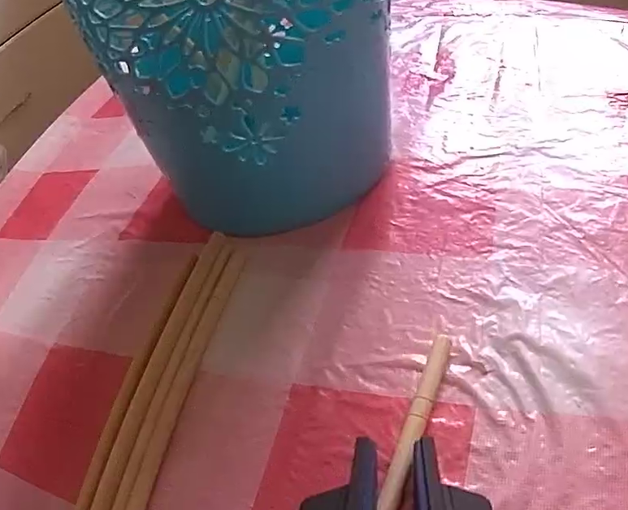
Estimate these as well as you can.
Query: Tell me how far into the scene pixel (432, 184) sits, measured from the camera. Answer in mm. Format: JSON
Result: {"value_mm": 197}
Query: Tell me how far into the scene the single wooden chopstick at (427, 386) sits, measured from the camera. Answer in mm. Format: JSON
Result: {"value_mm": 136}
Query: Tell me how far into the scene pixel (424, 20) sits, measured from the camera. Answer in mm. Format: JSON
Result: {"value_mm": 323}
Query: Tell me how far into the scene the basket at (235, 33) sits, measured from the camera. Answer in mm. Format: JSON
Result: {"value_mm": 135}
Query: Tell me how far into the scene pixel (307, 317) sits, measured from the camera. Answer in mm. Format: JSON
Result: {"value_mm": 165}
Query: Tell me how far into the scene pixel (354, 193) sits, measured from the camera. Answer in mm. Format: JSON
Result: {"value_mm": 197}
